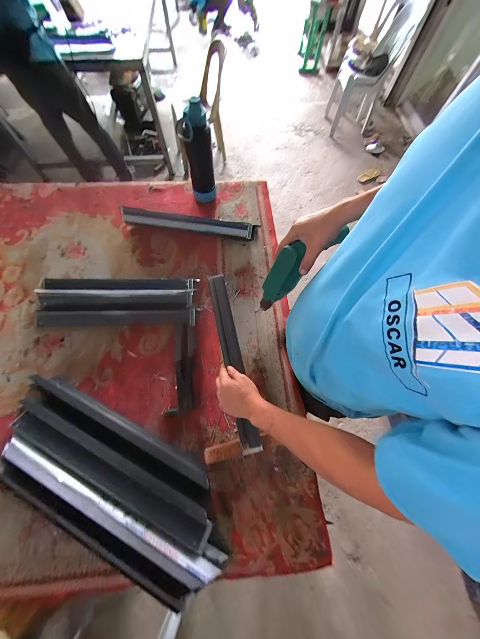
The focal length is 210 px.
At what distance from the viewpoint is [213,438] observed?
1.811 feet

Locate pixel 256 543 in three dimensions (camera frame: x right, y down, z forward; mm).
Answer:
(38, 505, 476)

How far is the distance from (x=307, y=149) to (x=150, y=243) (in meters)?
2.31

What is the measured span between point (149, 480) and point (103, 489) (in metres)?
0.10

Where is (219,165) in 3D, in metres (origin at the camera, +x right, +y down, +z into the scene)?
(-0.211, -1.568, 2.147)

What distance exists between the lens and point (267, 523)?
480 mm

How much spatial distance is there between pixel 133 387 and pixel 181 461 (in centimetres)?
23.2

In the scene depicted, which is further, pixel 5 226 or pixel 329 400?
pixel 5 226

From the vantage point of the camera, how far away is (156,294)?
652 millimetres

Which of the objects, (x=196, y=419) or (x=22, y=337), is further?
(x=22, y=337)

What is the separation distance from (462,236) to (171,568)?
673 mm

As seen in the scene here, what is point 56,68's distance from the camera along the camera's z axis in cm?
133.7

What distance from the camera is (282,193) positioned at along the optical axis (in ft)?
6.52

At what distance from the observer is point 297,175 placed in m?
2.04

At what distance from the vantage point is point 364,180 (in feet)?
6.77

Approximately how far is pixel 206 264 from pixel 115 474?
2.063ft

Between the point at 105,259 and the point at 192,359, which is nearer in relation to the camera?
the point at 192,359

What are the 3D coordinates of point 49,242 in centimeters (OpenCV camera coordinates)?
(-67.3, -27.1, 74.7)

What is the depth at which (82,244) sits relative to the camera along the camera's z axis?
0.76 m

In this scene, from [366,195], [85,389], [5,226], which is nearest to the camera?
[366,195]

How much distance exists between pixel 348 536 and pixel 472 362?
56.81 inches

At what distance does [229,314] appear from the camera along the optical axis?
0.67m

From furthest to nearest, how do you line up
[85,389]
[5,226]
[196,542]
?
[5,226], [85,389], [196,542]
